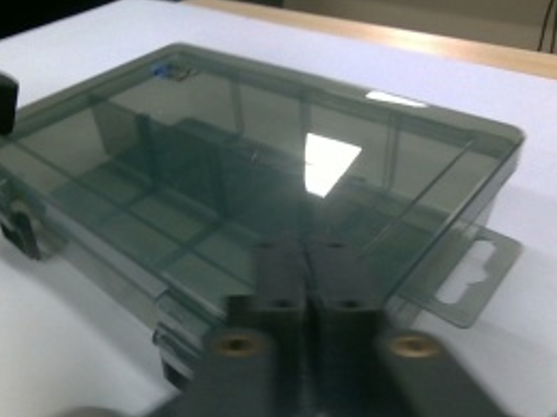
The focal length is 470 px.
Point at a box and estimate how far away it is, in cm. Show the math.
Location: (209, 151)
Endpoints: (6, 238), (519, 152)
Size in the image = √((519 − 6)² + (238 − 152)²) = 520 px
Physical size ≈ 21.1 cm
Depth = focal length × physical size / size in the image = 470 × 21.1 / 520 = 19.1 cm
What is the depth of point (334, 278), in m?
0.090
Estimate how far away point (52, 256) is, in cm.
21.0
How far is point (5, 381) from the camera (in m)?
0.163
